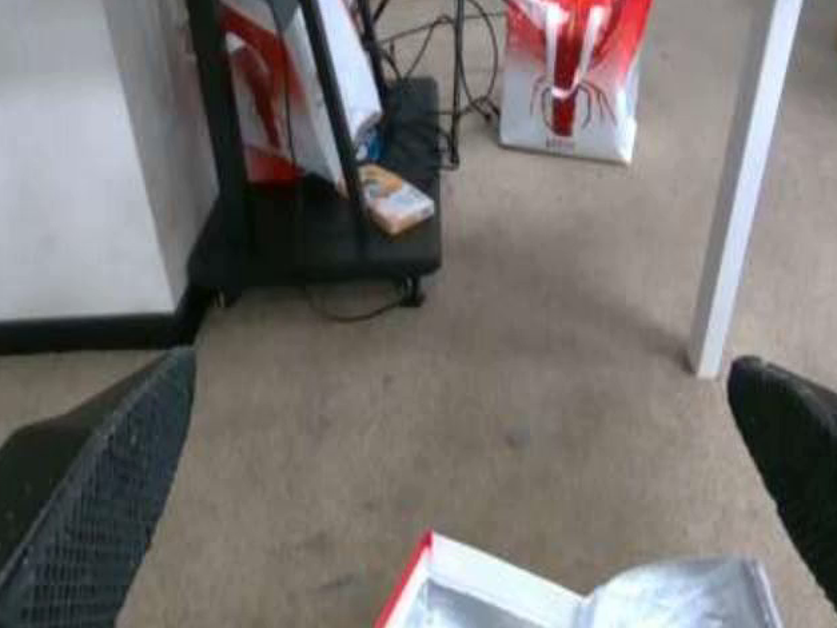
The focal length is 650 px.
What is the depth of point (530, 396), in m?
0.927
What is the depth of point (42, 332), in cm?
103.0
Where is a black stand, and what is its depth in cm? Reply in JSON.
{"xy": [297, 234], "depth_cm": 110.5}
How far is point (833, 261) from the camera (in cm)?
110.9
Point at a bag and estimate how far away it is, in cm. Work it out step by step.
Position in the image: (577, 7)
Opposite edges: (508, 43), (636, 60)
Size in the image = sqrt((636 - 508)^2 + (60 - 43)^2) = 129 px
True size: about 26.0 cm
Distance = focal length * true size / size in the image = 650 * 26.0 / 129 = 131.0 cm
